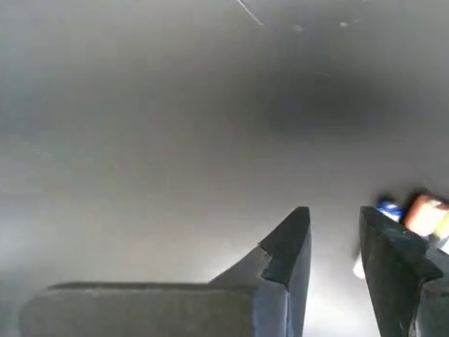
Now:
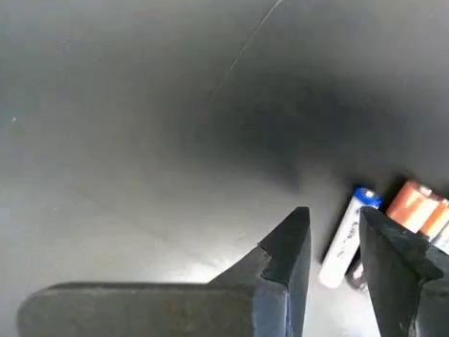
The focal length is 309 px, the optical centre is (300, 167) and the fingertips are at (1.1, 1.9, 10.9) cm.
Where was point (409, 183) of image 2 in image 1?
[422, 195]
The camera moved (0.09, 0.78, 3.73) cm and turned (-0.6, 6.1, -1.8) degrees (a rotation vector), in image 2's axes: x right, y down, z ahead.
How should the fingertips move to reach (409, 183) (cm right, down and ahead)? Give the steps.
Same point in image 1: (422, 195)
Lens distortion: small
Corrected for the turn = (422, 195) rotated by (0.6, -6.1, 1.8) degrees = (384, 194)
Shift in x = 384 - 409 = -25 px
Pixels from centre = 384 - 300 = 84 px
Depth = (focal length · move right - pixels from centre · move ahead) / shift = (309 · 0.09 - 84 · 3.73) / (-25) = (27.81 - 313.32) / (-25) = -285.51 / (-25) = 11.4 cm
Right of the camera = (x - centre x) · depth / focal length = (409 - 300) · 11.4 / 309 = 4.0 cm
Down from the camera = (y - centre y) · depth / focal length = (183 - 167) · 11.4 / 309 = 0.6 cm
From the fingertips = (right, down, depth) - fingertips = (4.0, 0.6, 11.4) - (1.1, 1.9, 10.9) = (2.9, -1.3, 0.5) cm
If I closed now, would that point be between the fingertips? maybe
